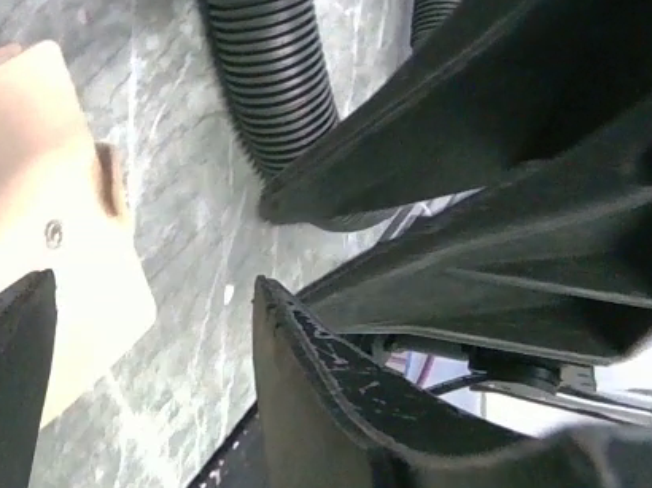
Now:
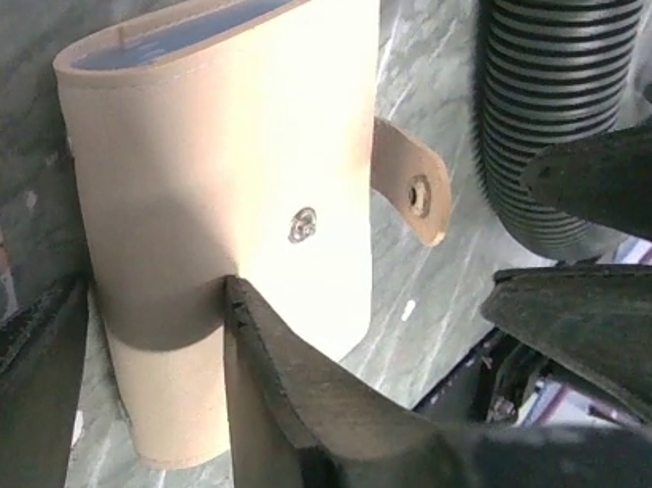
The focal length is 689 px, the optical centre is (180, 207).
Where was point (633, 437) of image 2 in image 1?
on the gripper
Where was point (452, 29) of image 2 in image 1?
[188, 61]
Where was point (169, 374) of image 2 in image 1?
out of view
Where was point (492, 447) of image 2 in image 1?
on the gripper
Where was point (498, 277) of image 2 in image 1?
moved
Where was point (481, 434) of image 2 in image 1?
on the gripper
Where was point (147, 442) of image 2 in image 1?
out of view
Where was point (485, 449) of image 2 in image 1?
on the gripper
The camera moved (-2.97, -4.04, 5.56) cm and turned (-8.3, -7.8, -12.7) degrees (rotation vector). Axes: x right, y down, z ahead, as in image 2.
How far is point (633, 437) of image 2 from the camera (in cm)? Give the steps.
Match in image 1: it moves with the camera, so can't triangulate
Depth by eye ≈ 3.3 cm
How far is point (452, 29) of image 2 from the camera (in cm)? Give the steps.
Match in image 1: (188, 61)
Lens distortion: small
With the camera's turn undone = (188, 61) rotated by (8.3, 7.8, 12.7) degrees = (330, -33)
Parallax in x = 330 - 452 = -122 px
Pixels from centre = 330 - 180 = 150 px
Depth = (focal length * move right - pixels from centre * move ahead) / parallax = (689 * (-2.97) - 150 * 5.56) / (-122) = (-2046.33 - 834) / (-122) = -2880.33 / (-122) = 23.6 cm
